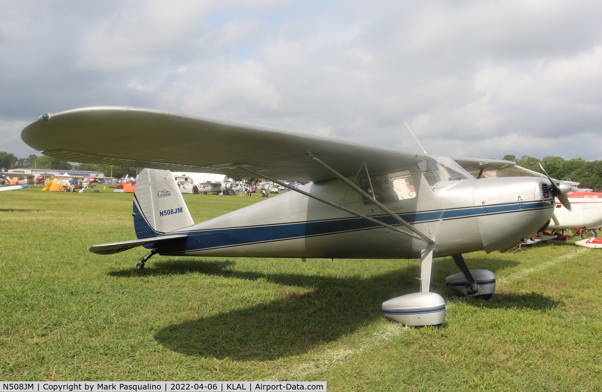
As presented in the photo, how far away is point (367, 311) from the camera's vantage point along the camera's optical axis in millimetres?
4926

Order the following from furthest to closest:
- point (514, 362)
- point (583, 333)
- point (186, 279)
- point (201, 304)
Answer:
point (186, 279) > point (201, 304) > point (583, 333) > point (514, 362)

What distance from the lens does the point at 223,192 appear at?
56781mm

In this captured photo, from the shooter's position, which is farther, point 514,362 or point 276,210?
point 276,210

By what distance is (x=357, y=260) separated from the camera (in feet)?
28.8

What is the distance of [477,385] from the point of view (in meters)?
3.01

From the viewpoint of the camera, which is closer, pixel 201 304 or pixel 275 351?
pixel 275 351

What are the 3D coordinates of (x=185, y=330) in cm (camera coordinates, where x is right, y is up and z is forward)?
(-131, -152, 409)

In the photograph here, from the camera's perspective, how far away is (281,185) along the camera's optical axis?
4.32 meters

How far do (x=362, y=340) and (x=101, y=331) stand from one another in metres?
2.86

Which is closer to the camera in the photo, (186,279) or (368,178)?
(368,178)

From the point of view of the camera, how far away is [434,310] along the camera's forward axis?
4191 millimetres

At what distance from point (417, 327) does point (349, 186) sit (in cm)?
197

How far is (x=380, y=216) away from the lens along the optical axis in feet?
16.6

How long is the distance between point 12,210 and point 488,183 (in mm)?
20853

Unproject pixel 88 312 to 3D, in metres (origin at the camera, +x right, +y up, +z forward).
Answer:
(-2.64, -1.45, 4.50)

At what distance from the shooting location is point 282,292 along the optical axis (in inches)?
228

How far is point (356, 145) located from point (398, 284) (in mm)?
3398

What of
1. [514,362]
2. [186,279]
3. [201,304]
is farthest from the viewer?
[186,279]

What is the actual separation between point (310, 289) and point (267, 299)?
92cm

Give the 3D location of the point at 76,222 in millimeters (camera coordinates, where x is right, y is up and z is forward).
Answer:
(-8700, -1022, 14023)

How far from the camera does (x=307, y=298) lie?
5.41m

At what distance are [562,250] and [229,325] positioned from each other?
10482 mm
